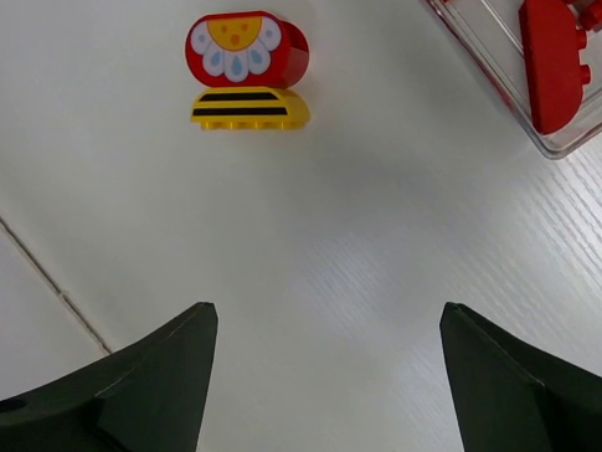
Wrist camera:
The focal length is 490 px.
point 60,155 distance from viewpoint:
368 mm
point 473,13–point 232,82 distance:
134 mm
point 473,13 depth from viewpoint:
253 mm
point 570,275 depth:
262 mm
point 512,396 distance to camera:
90 mm
